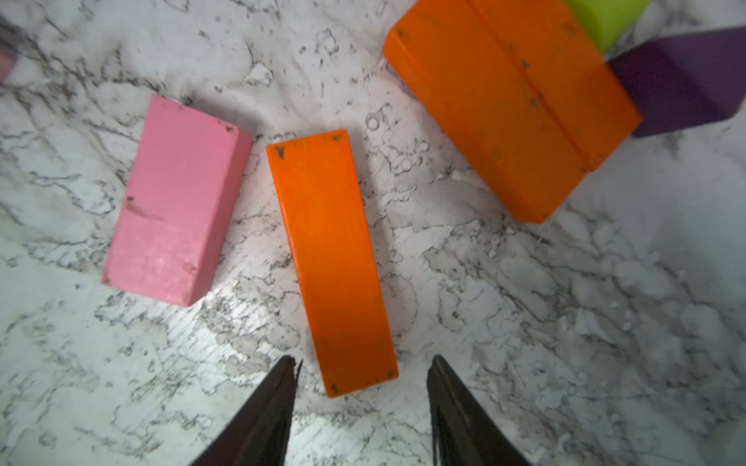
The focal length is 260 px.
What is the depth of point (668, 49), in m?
0.09
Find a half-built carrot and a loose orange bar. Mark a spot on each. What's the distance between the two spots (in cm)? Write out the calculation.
Half-built carrot: at (512, 108), depth: about 9.7 cm
Loose orange bar: at (330, 258), depth: about 9.5 cm
Difference in the image plane: about 8.5 cm
Depth difference = 9.7 - 9.5 = 0.2 cm
Straight-line distance = sqrt(difference in the image plane^2 + depth difference^2) = sqrt(8.5^2 + 0.2^2) = 8.5 cm
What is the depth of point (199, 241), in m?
0.09
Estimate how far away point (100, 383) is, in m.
0.10
